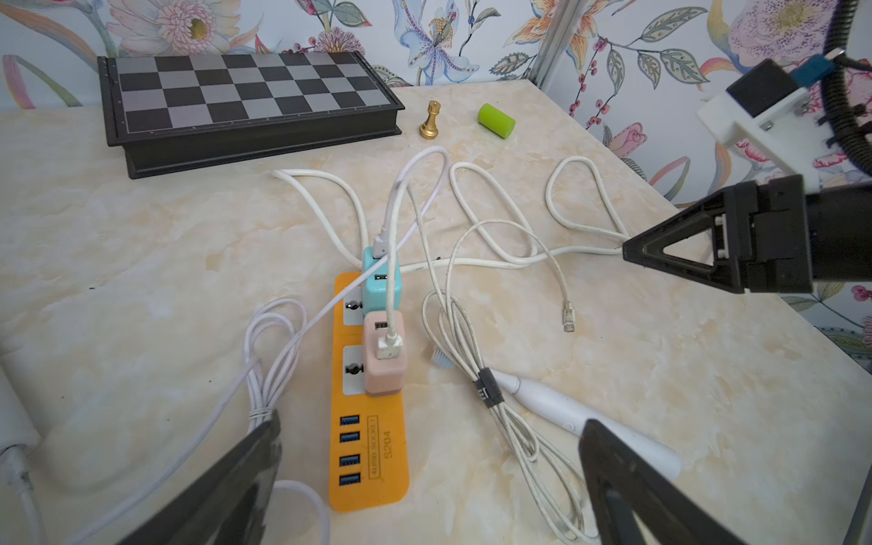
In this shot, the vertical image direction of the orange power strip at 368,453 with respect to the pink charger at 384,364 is down.
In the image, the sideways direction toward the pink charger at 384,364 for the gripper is left.
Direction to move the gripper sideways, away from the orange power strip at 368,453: right.
